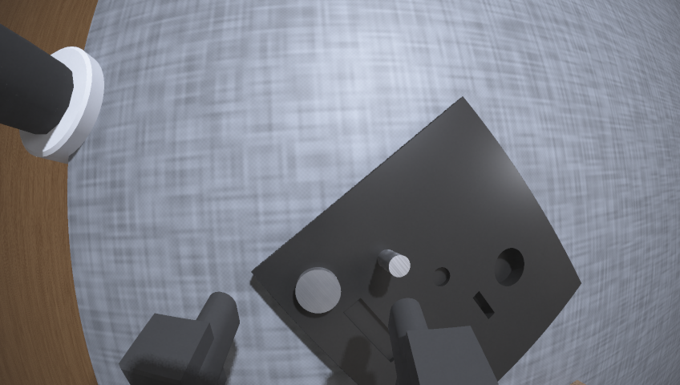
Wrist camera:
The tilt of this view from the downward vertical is 7 degrees.
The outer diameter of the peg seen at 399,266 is 1cm.
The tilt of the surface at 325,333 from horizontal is 0 degrees.
